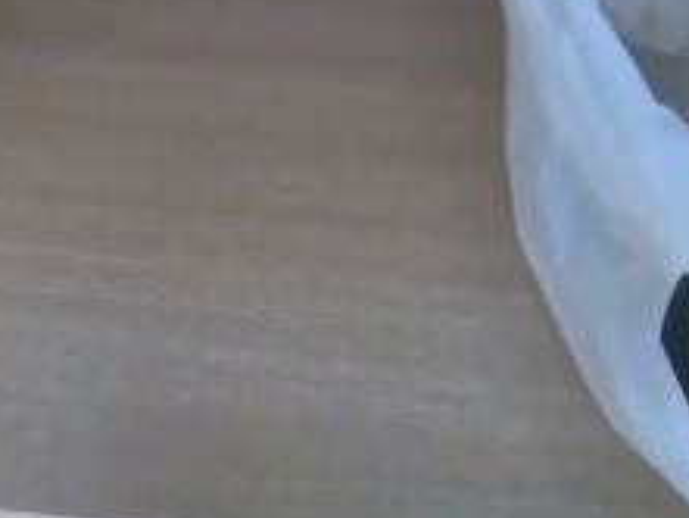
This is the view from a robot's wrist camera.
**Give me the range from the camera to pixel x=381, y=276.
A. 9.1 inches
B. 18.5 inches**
B

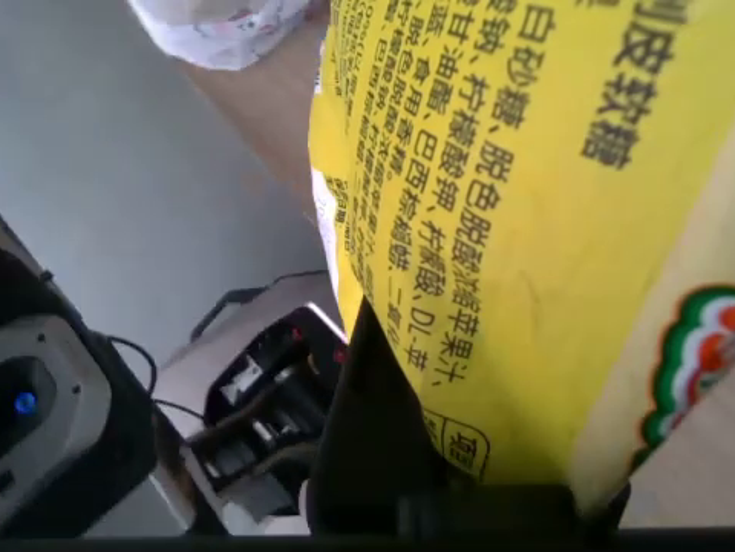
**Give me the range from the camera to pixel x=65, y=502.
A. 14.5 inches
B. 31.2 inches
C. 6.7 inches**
A

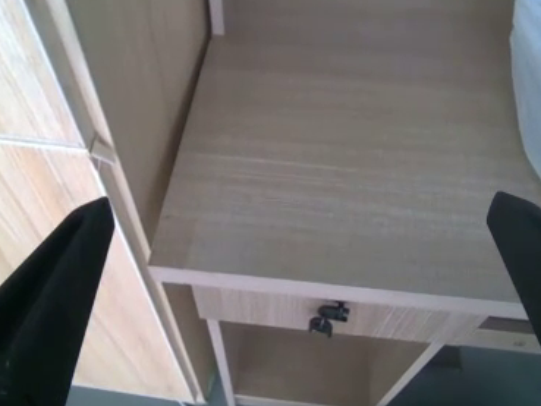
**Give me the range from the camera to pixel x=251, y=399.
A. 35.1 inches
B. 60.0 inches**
A

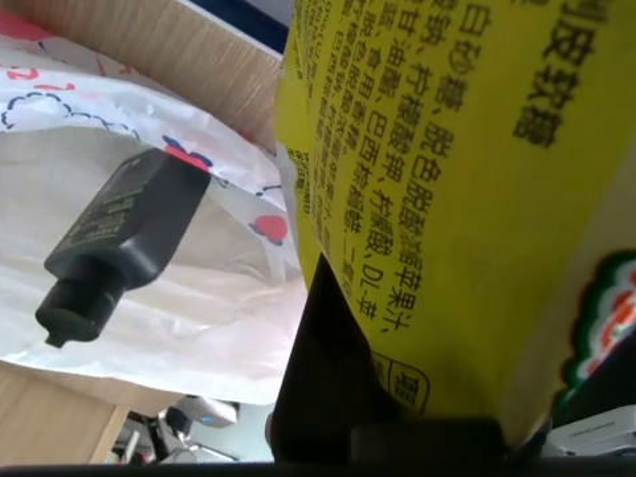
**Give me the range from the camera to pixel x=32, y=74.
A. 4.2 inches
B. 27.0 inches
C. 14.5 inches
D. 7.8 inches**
D

